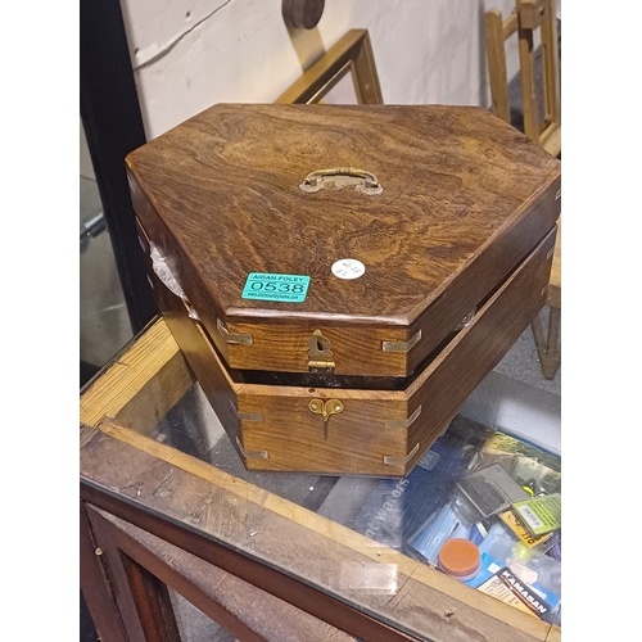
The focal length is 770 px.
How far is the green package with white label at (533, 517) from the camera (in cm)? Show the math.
Endpoints: (511, 508), (561, 508)
True span ≈ 4.7 cm
Span in pixels = 561 - 511 = 50 px
Distance from the camera = focal length · true span / span in pixels = 770 · 4.7 / 50 = 72.4 cm
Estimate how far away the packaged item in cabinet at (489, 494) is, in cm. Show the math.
Endpoints: (468, 471), (503, 511)
True span ≈ 5.3 cm
Span in pixels = √((503 - 468)² + (511 - 471)²) = 53 px
Distance from the camera = focal length · true span / span in pixels = 770 · 5.3 / 53 = 77.0 cm
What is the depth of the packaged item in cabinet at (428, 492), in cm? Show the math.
Endpoints: (471, 421), (374, 540)
True span ≈ 14.9 cm
Span in pixels = √((471 - 374)² + (540 - 421)²) = 154 px
Distance from the camera = focal length · true span / span in pixels = 770 · 14.9 / 154 = 74.5 cm
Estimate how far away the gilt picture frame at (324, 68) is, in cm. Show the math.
Endpoints: (275, 101), (383, 101)
True span ≈ 18.2 cm
Span in pixels = 383 - 275 = 108 px
Distance from the camera = focal length · true span / span in pixels = 770 · 18.2 / 108 = 129.8 cm
